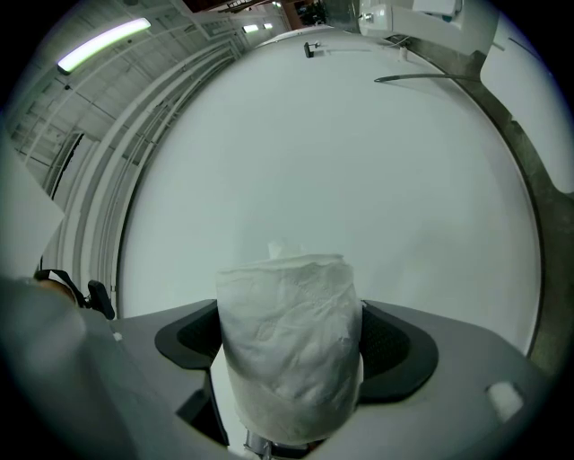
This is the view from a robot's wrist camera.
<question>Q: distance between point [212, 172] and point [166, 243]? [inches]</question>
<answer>It's about 10.1 in.</answer>
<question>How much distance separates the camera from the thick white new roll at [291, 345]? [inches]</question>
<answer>Roughly 2.6 in from the viewpoint.</answer>
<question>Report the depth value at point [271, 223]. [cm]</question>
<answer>Somewhere near 25.6 cm.</answer>
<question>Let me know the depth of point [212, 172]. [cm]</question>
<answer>Estimated at 32.4 cm.</answer>
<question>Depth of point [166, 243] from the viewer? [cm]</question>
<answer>Around 33.2 cm.</answer>
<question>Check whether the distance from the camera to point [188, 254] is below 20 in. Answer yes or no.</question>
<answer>yes</answer>
